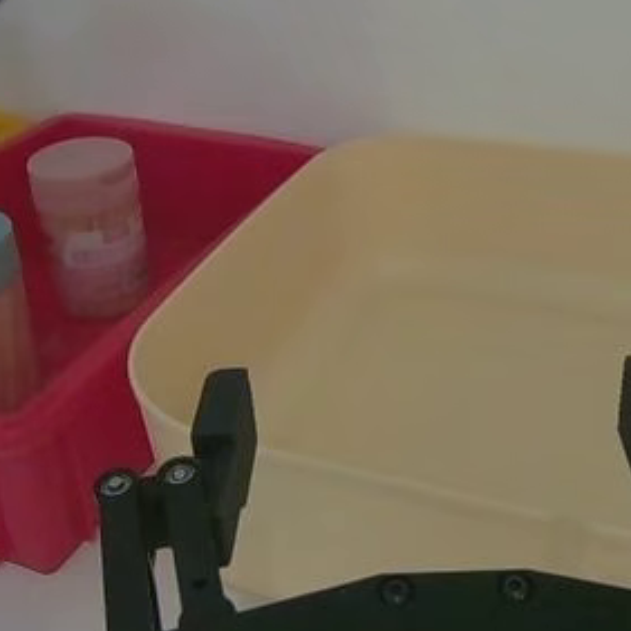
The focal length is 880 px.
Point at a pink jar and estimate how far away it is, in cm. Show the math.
Location: (81, 177)
Edges: (76, 139), (106, 315)
Apparent size = sqrt((106 - 76)**2 + (315 - 139)**2) = 179 px
Real size ~ 8.8 cm
Distance from the camera = focal length * real size / apparent size = 880 * 8.8 / 179 = 43.3 cm
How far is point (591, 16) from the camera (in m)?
0.42
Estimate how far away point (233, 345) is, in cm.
36.3
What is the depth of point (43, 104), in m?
0.53
